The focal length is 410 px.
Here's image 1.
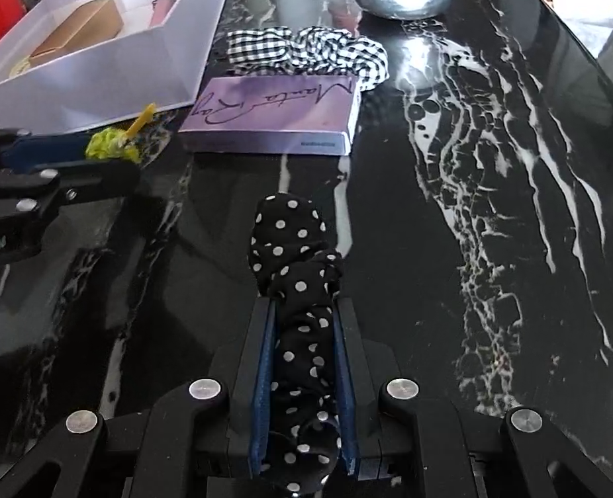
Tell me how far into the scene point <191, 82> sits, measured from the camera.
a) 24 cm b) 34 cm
a) 24 cm

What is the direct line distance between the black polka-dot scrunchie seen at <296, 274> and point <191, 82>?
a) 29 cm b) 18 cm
b) 18 cm

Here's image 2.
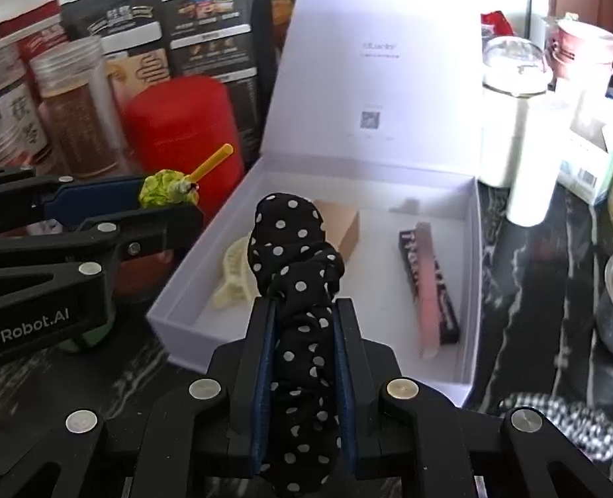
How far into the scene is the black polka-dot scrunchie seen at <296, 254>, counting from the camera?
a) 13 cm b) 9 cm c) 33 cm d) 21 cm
a) 13 cm

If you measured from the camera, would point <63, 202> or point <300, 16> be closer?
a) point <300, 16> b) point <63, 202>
b) point <63, 202>

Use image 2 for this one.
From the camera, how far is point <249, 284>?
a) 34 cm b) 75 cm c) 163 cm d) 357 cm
a) 34 cm

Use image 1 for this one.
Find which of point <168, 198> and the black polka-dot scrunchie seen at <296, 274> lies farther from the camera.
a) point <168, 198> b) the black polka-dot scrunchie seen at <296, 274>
a) point <168, 198>

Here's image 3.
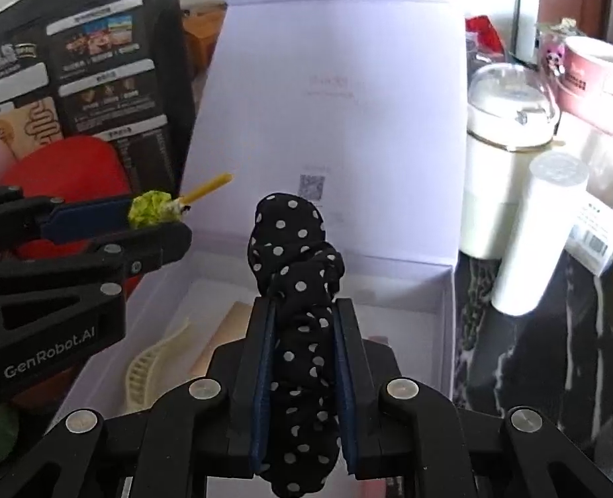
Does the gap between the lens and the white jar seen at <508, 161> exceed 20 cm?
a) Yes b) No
a) Yes

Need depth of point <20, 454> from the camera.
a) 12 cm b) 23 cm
b) 23 cm

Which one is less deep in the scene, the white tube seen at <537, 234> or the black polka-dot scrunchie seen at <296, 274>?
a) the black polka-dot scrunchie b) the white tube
a) the black polka-dot scrunchie

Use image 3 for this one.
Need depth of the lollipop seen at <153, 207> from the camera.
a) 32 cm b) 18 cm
b) 18 cm

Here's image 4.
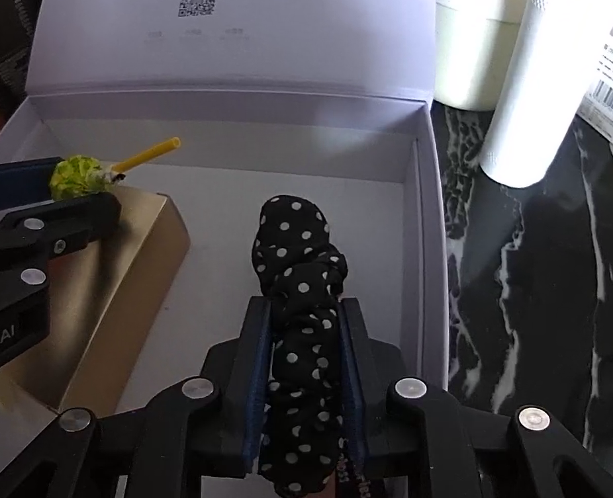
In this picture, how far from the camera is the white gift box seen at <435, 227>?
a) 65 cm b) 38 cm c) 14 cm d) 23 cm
c) 14 cm

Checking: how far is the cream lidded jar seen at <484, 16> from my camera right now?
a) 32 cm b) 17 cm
b) 17 cm

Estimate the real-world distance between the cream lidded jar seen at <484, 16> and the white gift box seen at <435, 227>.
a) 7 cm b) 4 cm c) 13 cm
c) 13 cm

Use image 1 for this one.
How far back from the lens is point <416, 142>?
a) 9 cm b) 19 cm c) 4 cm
b) 19 cm

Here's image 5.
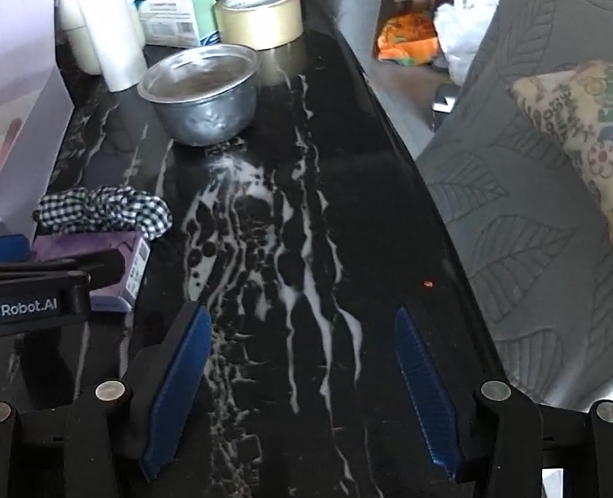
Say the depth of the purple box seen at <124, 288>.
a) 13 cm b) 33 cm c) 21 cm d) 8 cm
c) 21 cm

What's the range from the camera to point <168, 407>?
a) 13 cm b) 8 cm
b) 8 cm

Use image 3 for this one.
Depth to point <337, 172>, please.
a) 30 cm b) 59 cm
a) 30 cm

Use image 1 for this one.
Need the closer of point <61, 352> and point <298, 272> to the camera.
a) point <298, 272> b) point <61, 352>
a) point <298, 272>

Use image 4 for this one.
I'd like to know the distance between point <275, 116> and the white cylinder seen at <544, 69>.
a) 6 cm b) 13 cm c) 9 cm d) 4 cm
b) 13 cm

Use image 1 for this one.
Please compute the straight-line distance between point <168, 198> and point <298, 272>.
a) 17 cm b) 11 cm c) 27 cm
b) 11 cm

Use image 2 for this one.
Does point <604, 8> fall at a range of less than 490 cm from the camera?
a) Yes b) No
a) Yes

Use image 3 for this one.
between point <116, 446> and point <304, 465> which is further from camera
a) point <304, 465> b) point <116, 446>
a) point <304, 465>

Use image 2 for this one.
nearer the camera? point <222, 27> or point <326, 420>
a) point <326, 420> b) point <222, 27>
a) point <326, 420>

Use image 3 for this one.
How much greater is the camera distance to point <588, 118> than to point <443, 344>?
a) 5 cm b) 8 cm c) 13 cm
a) 5 cm

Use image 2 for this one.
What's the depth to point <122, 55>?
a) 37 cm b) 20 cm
a) 37 cm

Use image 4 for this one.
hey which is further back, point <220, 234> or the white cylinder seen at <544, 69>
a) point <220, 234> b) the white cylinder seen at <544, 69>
a) point <220, 234>

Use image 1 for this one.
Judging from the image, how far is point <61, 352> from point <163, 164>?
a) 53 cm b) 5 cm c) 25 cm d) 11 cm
d) 11 cm

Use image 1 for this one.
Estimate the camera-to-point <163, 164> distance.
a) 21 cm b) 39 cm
a) 21 cm

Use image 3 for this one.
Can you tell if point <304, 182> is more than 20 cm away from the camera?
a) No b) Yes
b) Yes

